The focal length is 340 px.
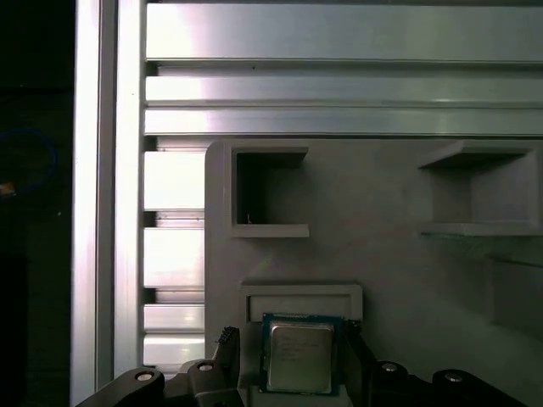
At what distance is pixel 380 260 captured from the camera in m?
0.169

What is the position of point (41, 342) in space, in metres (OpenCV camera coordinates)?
(-0.691, 0.406, 1.005)

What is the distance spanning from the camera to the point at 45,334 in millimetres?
1005

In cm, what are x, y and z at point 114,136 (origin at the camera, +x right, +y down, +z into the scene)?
(-8.4, -3.9, 18.1)

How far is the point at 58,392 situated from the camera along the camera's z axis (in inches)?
39.59

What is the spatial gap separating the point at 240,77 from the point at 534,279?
0.167 meters

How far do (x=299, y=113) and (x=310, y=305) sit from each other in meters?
0.099

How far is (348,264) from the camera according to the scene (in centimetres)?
16.9

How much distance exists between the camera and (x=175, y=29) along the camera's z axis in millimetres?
179

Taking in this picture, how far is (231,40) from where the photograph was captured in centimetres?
17.9

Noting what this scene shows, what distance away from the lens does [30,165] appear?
103.2 centimetres

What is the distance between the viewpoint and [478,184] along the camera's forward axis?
0.162 m

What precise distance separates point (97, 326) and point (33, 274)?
41.39 inches

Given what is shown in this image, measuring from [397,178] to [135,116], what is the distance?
0.140 meters

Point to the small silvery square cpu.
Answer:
(299,357)

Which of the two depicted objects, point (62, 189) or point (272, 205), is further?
point (62, 189)
